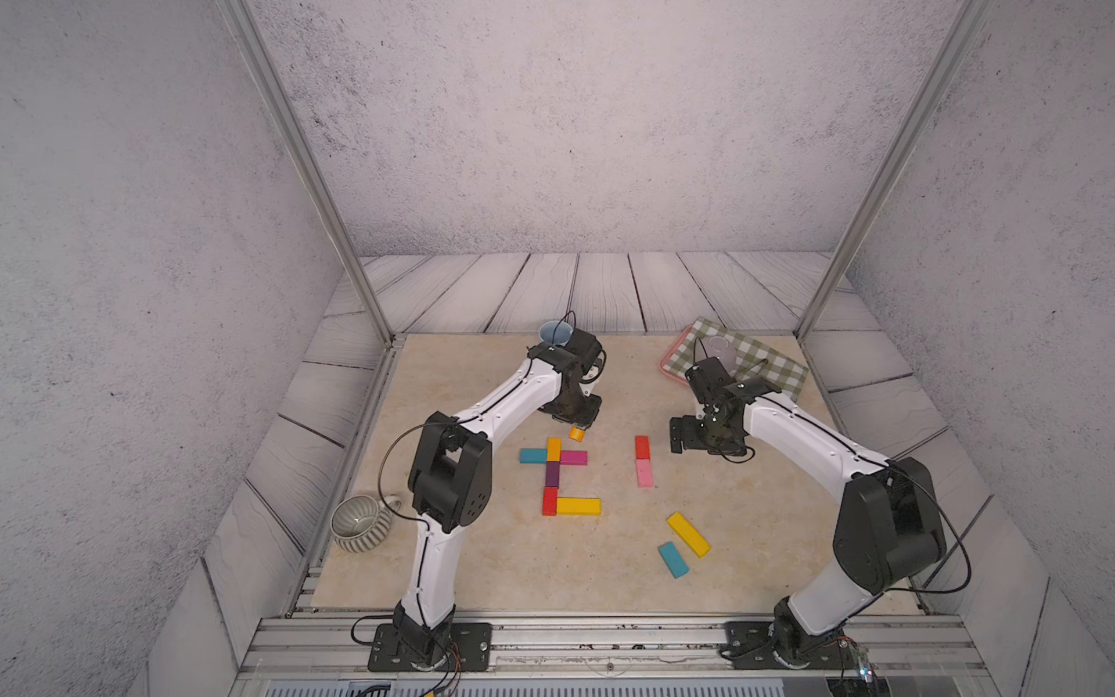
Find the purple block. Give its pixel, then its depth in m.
(552, 467), 0.962 m
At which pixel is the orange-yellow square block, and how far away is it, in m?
(554, 442), 1.005 m
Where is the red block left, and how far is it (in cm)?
(549, 494), 93.3 cm
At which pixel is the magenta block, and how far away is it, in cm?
(569, 457), 98.4 cm
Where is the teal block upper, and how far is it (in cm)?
(528, 455), 98.1 cm
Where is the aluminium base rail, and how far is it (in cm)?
(941, 655), 74.0 cm
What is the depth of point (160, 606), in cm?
58.3
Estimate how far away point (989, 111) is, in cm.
70.7
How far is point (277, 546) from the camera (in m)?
0.81
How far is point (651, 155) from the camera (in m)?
0.91
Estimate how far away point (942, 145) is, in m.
0.79
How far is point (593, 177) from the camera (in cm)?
94.2
